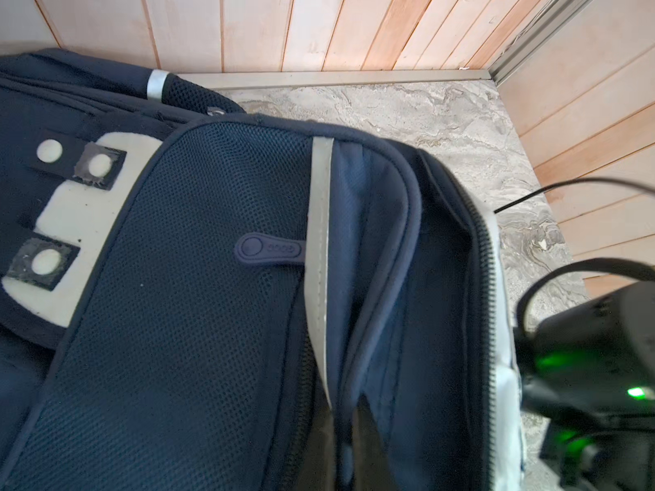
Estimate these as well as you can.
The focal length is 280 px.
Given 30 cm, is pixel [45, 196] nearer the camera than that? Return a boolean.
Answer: True
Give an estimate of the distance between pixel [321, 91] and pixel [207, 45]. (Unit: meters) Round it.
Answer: About 0.14 m apart.
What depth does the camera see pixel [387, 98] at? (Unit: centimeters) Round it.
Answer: That's 42 cm.
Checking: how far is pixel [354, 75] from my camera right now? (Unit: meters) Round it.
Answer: The depth is 0.42 m.
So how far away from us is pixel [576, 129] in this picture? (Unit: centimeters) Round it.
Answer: It's about 50 cm away.
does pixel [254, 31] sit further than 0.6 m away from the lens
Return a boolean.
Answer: False
